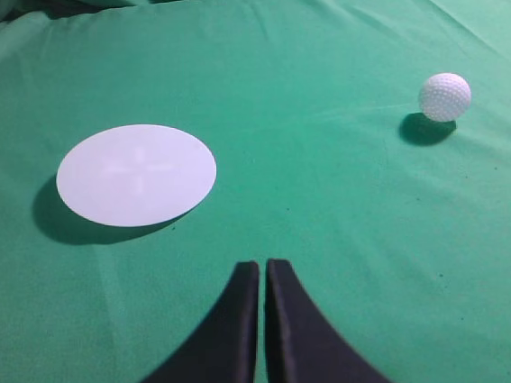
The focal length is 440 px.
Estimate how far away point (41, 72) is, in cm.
50.2
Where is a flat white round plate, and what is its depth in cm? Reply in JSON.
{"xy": [135, 173], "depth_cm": 34.3}
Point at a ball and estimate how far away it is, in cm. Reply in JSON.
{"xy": [445, 96], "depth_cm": 35.1}
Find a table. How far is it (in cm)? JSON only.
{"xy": [310, 156], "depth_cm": 35.5}
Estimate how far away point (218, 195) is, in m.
0.328
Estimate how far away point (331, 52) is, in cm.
49.3
